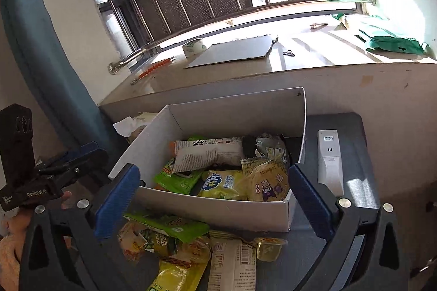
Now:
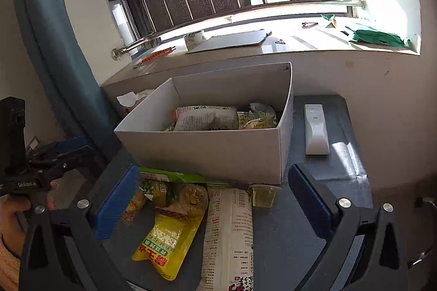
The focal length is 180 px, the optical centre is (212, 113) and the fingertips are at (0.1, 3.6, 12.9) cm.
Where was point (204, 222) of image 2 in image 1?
[207, 273]
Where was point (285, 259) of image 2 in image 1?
out of view
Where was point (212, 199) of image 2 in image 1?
[214, 252]
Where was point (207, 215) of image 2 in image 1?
[210, 268]
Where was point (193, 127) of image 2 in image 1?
[193, 167]
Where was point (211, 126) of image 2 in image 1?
[214, 163]
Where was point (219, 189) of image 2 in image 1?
[222, 240]
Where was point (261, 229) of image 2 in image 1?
[265, 281]
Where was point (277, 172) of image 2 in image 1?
[284, 225]
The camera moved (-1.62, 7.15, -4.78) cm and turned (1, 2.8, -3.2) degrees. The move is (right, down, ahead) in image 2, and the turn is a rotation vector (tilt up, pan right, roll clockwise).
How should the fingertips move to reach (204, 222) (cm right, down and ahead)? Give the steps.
In image 1: (207, 273)
Lens distortion: too large to triangulate
Depth by eye: about 23.7 cm
Right of the camera: about -1.1 cm
Down from the camera: about 16.4 cm
From the fingertips = (right, down, depth) - fingertips = (-1.1, 16.4, 23.7) - (0.1, 3.6, 12.9) = (-1.2, 12.8, 10.8) cm
If I closed now, would that point be between the fingertips? no
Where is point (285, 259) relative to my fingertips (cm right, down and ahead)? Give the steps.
In image 1: out of view, so can't triangulate
Depth by eye: about 15.7 cm
Right of the camera: about 9.3 cm
Down from the camera: about 18.4 cm
From the fingertips = (right, down, depth) - fingertips = (9.3, 18.4, 15.7) - (0.1, 3.6, 12.9) = (9.2, 14.8, 2.8) cm
If I closed now, would that point be between the fingertips? no
